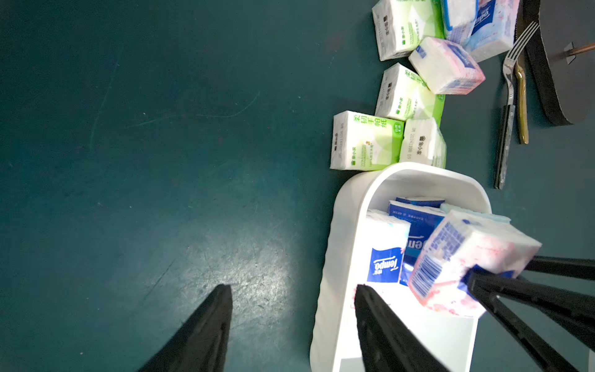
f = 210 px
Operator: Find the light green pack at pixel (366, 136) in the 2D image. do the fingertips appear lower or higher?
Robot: Lower.
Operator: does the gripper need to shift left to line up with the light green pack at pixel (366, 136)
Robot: No.
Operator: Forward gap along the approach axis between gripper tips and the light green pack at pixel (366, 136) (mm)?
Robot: 138 millimeters.
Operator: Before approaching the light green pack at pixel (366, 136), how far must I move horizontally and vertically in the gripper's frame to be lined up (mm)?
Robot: Right 70 millimeters, up 33 millimeters.
